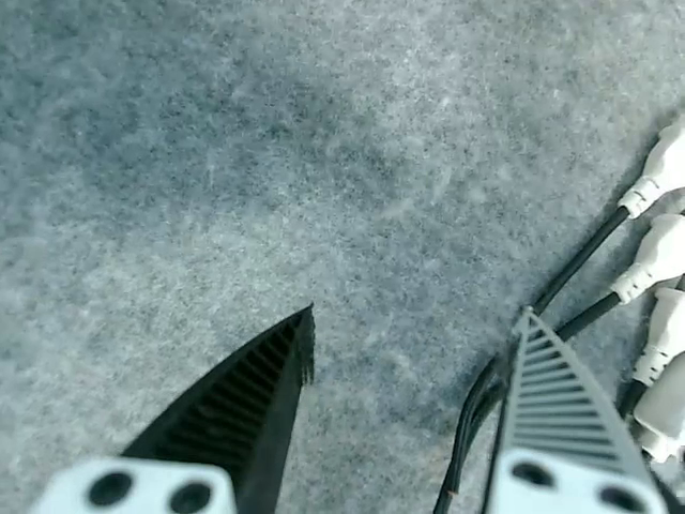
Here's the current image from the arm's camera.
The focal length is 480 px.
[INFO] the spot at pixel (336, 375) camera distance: 188 mm
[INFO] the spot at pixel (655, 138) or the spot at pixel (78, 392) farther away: the spot at pixel (655, 138)
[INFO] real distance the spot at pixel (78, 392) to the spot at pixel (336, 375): 100 mm
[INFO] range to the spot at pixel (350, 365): 189 mm
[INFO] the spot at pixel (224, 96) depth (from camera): 216 mm
